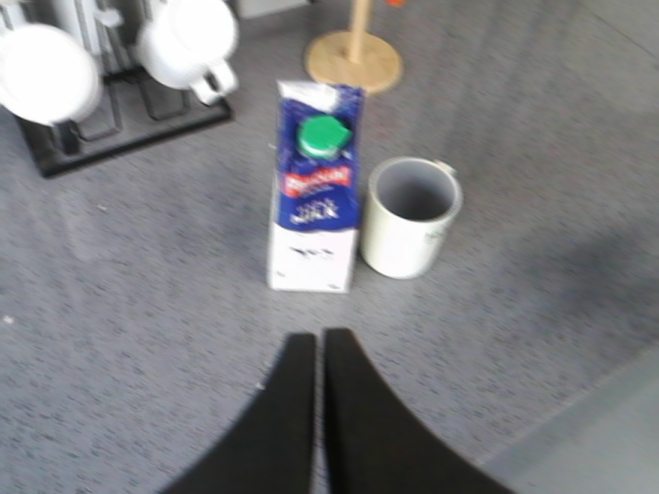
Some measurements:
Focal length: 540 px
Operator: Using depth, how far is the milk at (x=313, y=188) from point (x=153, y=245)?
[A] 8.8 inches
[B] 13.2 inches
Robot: A
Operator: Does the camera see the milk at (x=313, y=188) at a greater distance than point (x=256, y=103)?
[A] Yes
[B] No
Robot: B
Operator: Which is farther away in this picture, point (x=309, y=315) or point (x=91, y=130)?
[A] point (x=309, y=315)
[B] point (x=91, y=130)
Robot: B
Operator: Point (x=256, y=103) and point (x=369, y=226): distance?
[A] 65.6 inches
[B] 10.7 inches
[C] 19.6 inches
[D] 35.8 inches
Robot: B
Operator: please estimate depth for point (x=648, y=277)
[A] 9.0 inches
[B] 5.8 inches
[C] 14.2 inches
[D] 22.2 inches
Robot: D
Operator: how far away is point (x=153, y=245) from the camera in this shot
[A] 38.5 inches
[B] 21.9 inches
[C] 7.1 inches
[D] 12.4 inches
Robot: B
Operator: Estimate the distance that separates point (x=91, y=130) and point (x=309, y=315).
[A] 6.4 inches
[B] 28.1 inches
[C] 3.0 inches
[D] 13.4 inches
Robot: D
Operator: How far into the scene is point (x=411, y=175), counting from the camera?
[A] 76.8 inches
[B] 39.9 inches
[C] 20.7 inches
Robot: C
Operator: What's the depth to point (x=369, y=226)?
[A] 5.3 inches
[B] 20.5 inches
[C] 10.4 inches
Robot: B
